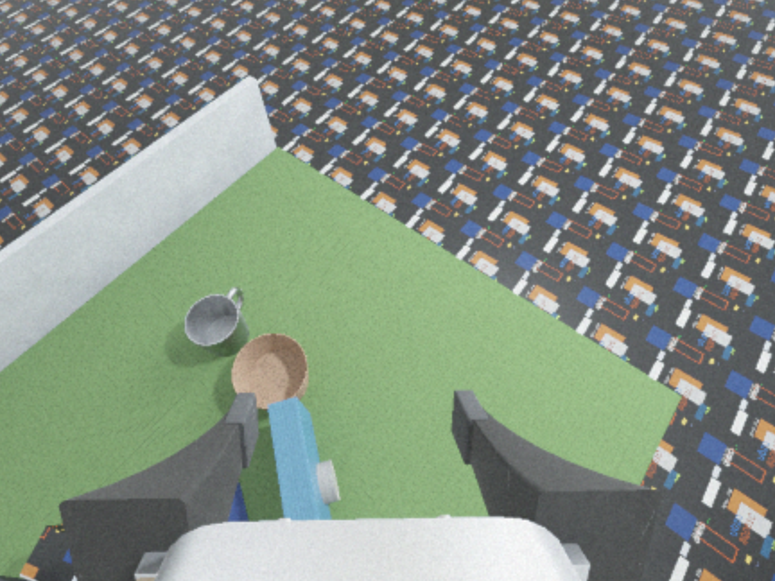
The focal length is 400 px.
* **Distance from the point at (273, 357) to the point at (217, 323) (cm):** 11 cm
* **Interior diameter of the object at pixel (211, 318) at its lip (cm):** 8 cm
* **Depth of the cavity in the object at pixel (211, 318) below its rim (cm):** 7 cm
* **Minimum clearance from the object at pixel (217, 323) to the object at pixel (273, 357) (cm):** 2 cm
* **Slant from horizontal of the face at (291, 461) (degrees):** 0 deg
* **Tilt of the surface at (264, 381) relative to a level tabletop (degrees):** 0 deg
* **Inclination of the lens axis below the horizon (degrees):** 63 deg
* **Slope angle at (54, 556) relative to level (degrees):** 0 deg
